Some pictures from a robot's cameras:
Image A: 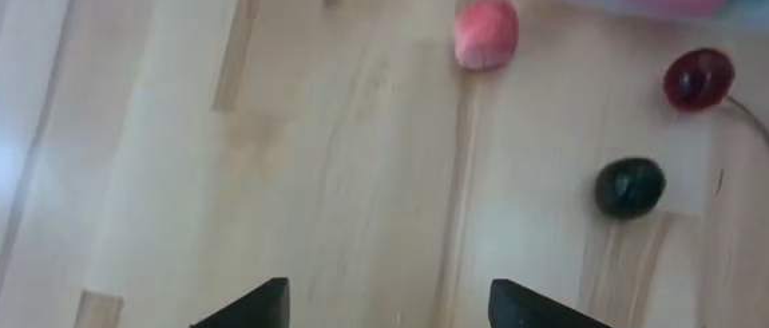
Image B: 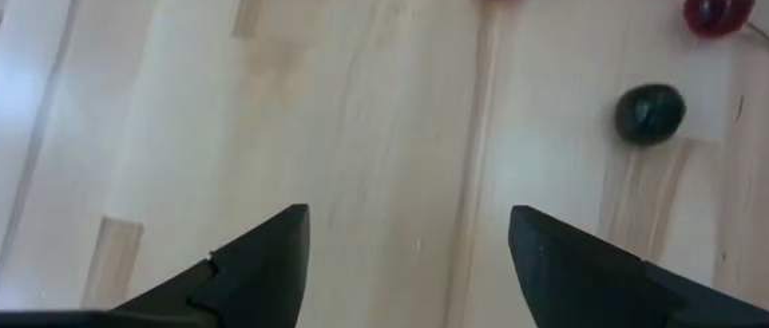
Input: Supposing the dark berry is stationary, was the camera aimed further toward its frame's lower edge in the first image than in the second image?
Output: no
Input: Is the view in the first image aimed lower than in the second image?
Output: no
